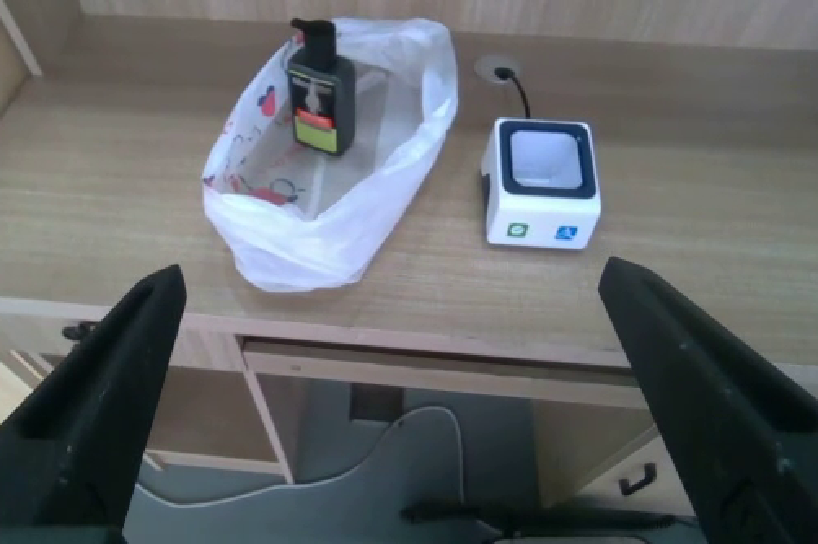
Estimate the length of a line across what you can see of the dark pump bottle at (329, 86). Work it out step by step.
Real size ≈ 6.6 cm
Edge pixels: (289, 86), (354, 86)
Apparent size = 354 - 289 = 65 px
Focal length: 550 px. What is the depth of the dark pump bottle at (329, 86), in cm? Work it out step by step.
Depth = focal length * real size / apparent size = 550 * 6.6 / 65 = 55.8 cm
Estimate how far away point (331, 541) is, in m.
1.057
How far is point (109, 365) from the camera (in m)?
0.094
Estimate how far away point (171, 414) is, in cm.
106.5
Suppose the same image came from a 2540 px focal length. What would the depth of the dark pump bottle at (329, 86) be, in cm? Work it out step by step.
Depth = focal length * real size / apparent size = 2540 * 6.6 / 65 = 257.9 cm
